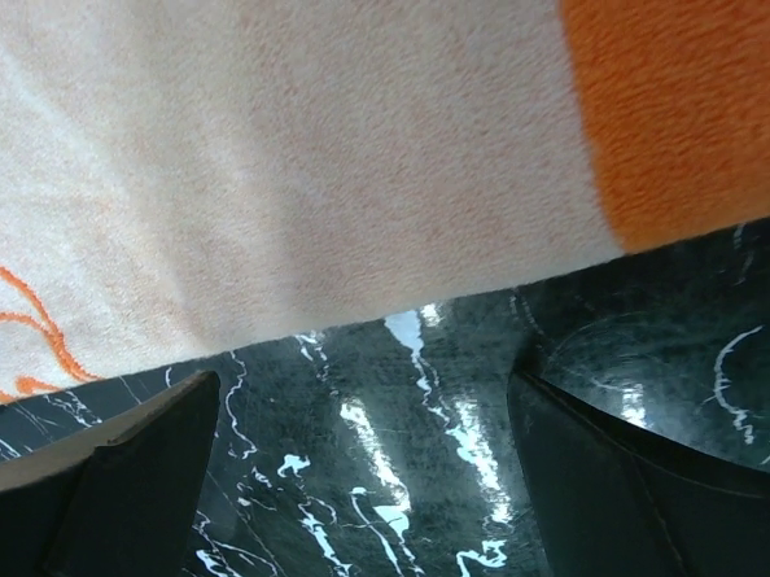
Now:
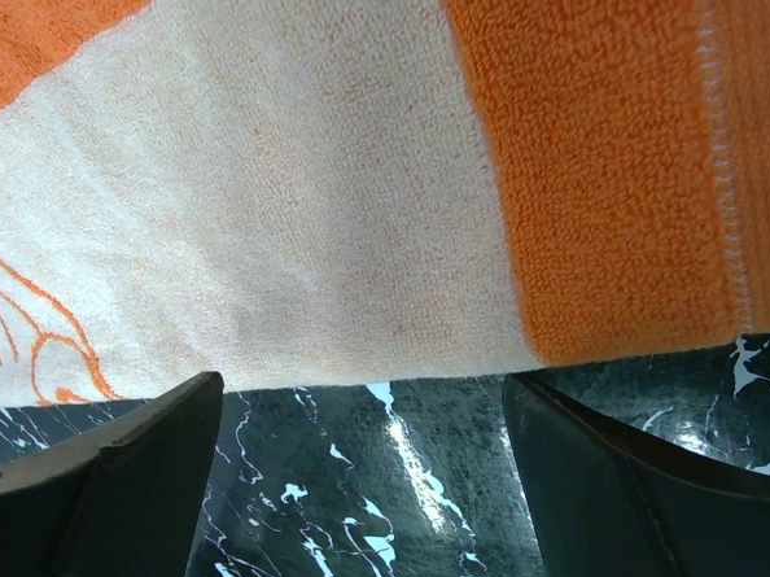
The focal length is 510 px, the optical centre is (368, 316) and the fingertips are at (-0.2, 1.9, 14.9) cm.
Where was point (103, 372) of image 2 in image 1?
[69, 349]
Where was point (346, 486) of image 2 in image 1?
[357, 452]
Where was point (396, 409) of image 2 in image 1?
[425, 355]
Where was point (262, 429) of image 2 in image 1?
[258, 394]
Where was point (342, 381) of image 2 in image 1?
[362, 316]
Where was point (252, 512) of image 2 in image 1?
[242, 491]
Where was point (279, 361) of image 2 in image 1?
[284, 299]
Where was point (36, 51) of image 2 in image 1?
out of view
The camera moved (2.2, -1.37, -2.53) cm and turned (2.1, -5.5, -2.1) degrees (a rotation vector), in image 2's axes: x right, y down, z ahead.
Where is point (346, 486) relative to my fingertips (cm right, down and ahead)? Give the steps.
Match in image 1: (357, 452)
Lens distortion: small
Without the rotation = (357, 452) rotated by (-2.1, 5.5, 2.1) degrees = (401, 473)
Parallax in x = 401 - 346 = 55 px
Pixels from centre = 401 - 368 = 33 px
Depth = (focal length * move right - pixels from centre * move ahead) / parallax = (510 * 2.2 - 33 * (-2.53)) / 55 = (1122 - (-83.49)) / 55 = 1205.49 / 55 = 21.9 cm
Right of the camera = (x - centre x) * depth / focal length = (346 - 368) * 21.9 / 510 = -0.9 cm
Down from the camera = (y - centre y) * depth / focal length = (486 - 316) * 21.9 / 510 = 7.3 cm
From the fingertips = (right, down, depth) - fingertips = (-0.9, 7.3, 21.9) - (-0.2, 1.9, 14.9) = (-0.7, 5.4, 7.0) cm
Between the fingers? no
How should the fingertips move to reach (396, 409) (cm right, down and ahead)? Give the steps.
Match in image 1: (425, 355)
Lens distortion: small
Without the rotation = (425, 355) rotated by (-2.1, 5.5, 2.1) degrees = (474, 378)
Parallax in x = 474 - 396 = 78 px
Pixels from centre = 474 - 368 = 106 px
Depth = (focal length * move right - pixels from centre * move ahead) / parallax = (510 * 2.2 - 106 * (-2.53)) / 78 = (1122 - (-268.18)) / 78 = 1390.18 / 78 = 17.8 cm
Right of the camera = (x - centre x) * depth / focal length = (396 - 368) * 17.8 / 510 = 1.0 cm
Down from the camera = (y - centre y) * depth / focal length = (409 - 316) * 17.8 / 510 = 3.2 cm
From the fingertips = (right, down, depth) - fingertips = (1.0, 3.2, 17.8) - (-0.2, 1.9, 14.9) = (1.2, 1.3, 2.9) cm
Between the fingers? no
